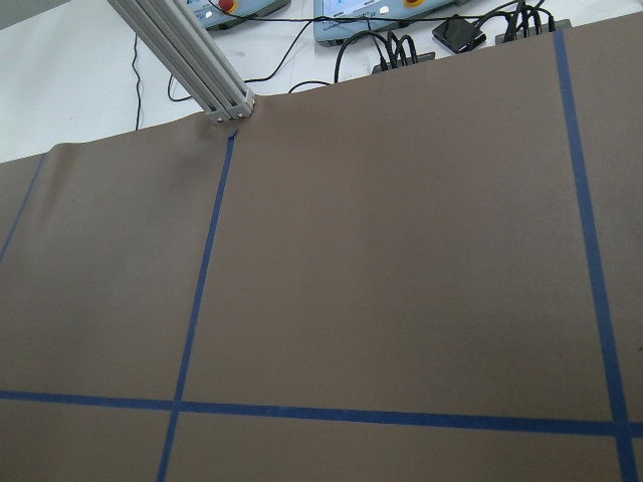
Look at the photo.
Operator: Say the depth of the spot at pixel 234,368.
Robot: Around 46.8cm
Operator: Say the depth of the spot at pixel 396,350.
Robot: Around 41.1cm
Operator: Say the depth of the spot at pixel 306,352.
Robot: Around 44.4cm
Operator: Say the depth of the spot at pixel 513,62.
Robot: Around 49.7cm
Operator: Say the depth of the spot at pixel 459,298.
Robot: Around 40.9cm
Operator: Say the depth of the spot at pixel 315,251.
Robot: Around 49.1cm
